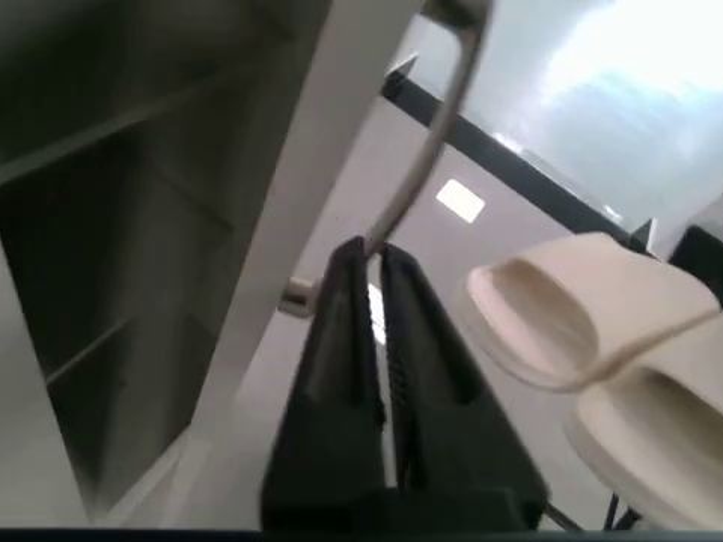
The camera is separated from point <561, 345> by 234 millimetres.
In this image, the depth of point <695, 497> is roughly 181 millimetres.
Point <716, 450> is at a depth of 191 millimetres.
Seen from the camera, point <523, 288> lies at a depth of 254 millimetres.
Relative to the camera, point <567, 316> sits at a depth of 239 millimetres.
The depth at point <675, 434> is 196 millimetres.
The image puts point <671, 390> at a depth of 208 millimetres.
